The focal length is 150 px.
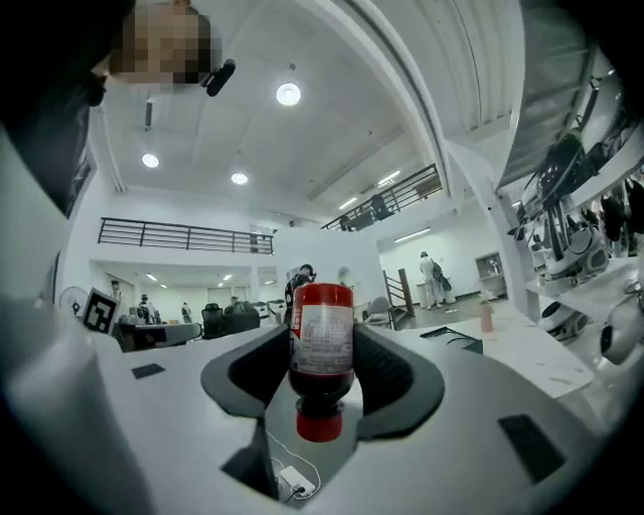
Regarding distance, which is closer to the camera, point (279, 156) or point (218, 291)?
point (279, 156)

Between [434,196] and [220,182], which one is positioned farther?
[220,182]

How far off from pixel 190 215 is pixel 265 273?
3.543 m

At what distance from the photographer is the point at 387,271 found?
4934mm

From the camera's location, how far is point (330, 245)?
3.486m

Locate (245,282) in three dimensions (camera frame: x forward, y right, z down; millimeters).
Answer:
(5877, -3190, 1174)

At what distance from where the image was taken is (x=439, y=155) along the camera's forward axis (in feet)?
5.710

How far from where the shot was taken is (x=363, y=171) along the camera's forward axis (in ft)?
19.040

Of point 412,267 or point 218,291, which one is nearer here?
point 412,267

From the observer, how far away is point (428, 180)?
3.267 metres

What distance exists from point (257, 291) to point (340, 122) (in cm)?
612.4

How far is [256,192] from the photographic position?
5840 mm

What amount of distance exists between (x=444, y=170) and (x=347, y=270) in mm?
2675

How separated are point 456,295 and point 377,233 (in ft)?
9.698

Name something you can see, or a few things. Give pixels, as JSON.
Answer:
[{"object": "box", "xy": [455, 339]}, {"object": "small bottle", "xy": [322, 352]}]

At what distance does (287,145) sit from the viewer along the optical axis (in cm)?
425.4

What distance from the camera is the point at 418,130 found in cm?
326.2

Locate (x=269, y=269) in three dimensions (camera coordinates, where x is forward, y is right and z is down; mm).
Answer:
(5556, -1986, 570)
